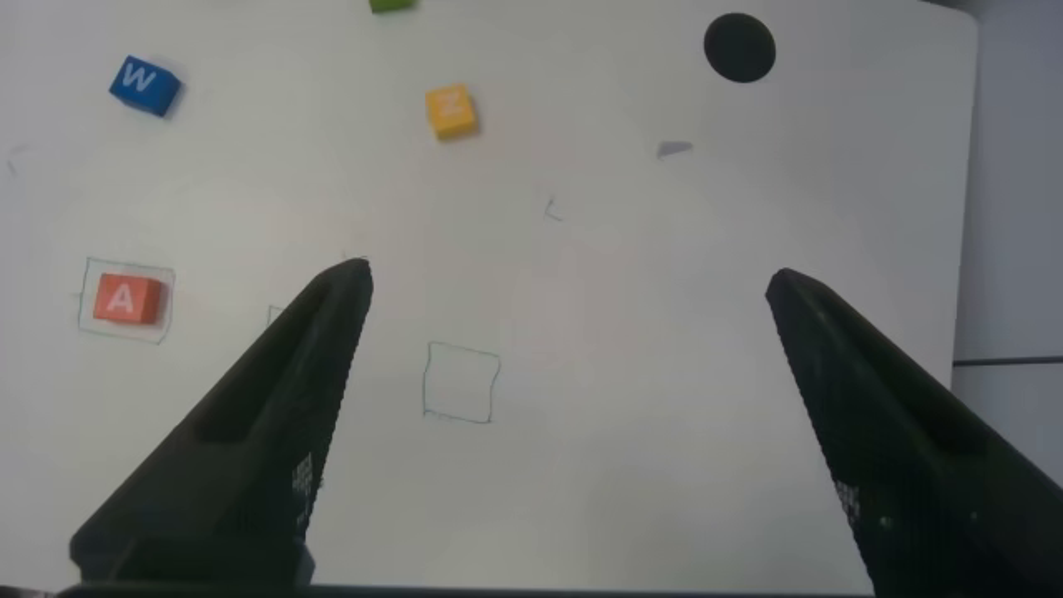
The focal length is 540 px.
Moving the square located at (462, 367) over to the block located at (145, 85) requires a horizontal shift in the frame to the left.
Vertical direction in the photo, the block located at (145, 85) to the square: down.
